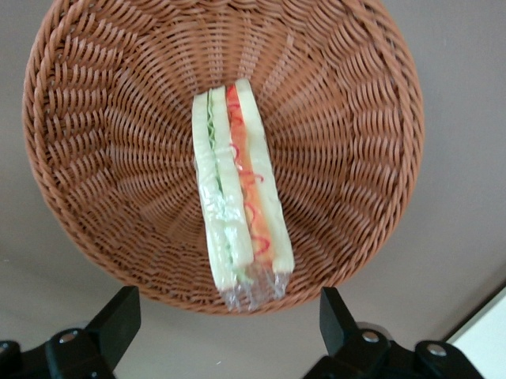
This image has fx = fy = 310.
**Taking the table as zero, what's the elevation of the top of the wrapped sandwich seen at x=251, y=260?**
128 millimeters

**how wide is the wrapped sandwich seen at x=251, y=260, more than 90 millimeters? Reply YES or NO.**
NO

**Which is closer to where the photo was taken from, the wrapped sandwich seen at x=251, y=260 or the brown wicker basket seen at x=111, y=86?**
the wrapped sandwich

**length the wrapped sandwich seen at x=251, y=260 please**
159 millimeters

